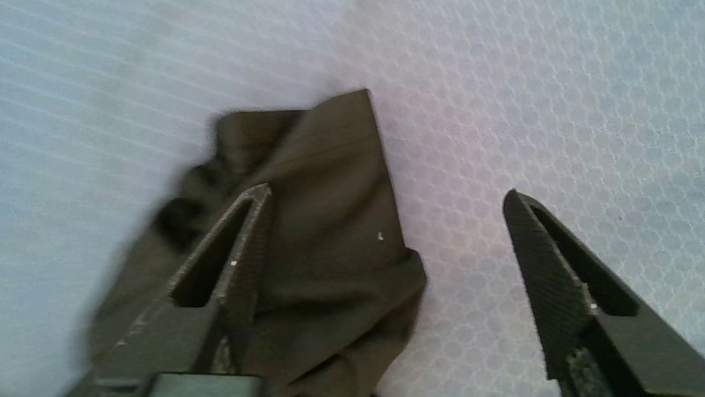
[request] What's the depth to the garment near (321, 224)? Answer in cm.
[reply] 9.6 centimeters.
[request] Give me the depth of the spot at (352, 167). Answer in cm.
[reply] 9.9 centimeters.
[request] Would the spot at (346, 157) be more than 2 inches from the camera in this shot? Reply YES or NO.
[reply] YES.
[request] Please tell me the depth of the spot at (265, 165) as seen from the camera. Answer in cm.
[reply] 9.9 centimeters.
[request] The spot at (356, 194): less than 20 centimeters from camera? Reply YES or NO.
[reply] YES.
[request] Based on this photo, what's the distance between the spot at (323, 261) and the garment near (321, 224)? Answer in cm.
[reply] 1.0 centimeters.
